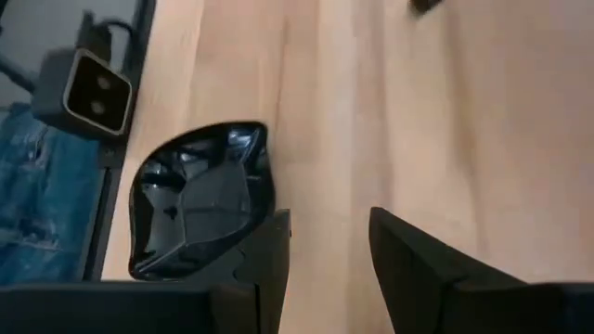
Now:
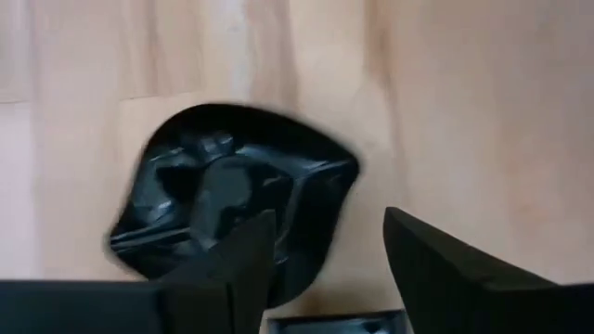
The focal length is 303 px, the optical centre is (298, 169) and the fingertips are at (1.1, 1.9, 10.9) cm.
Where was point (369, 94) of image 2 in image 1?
[455, 182]
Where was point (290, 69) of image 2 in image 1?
[385, 158]
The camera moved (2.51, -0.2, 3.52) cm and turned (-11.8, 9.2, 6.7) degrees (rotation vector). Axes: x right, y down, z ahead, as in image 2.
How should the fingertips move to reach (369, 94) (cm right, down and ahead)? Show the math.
Same point in image 1: (455, 182)
Lens distortion: small
With the camera's turn undone = (455, 182) rotated by (11.8, -9.2, -6.7) degrees = (397, 105)
Shift in x = 397 − 369 = 28 px
Pixels from centre = 397 − 298 = 99 px
Depth = (focal length × move right − pixels from centre × move ahead) ÷ shift = (303 × 2.51 − 99 × 3.52) ÷ 28 = (760.53 − 348.48) ÷ 28 = 412.05 ÷ 28 = 14.7 cm
Right of the camera = (x − centre x) × depth ÷ focal length = (369 − 298) × 14.7 ÷ 303 = 3.4 cm
Down from the camera = (y − centre y) × depth ÷ focal length = (94 − 169) × 14.7 ÷ 303 = -3.6 cm
Offset = (right, down, depth) − fingertips = (3.4, -3.6, 14.7) − (1.1, 1.9, 10.9) = (2.3, -5.5, 3.8) cm
Between the fingers? no
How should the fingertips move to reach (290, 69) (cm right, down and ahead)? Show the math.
Same point in image 1: (385, 158)
Lens distortion: small
With the camera's turn undone = (385, 158) rotated by (11.8, -9.2, -6.7) degrees = (331, 88)
Shift in x = 331 − 290 = 41 px
Pixels from centre = 331 − 298 = 33 px
Depth = (focal length × move right − pixels from centre × move ahead) ÷ shift = (303 × 2.51 − 33 × 3.52) ÷ 41 = (760.53 − 116.16) ÷ 41 = 644.37 ÷ 41 = 15.7 cm
Right of the camera = (x − centre x) × depth ÷ focal length = (290 − 298) × 15.7 ÷ 303 = -0.4 cm
Down from the camera = (y − centre y) × depth ÷ focal length = (69 − 169) × 15.7 ÷ 303 = -5.2 cm
Offset = (right, down, depth) − fingertips = (-0.4, -5.2, 15.7) − (1.1, 1.9, 10.9) = (-1.5, -7.1, 4.8) cm
Between the fingers? no
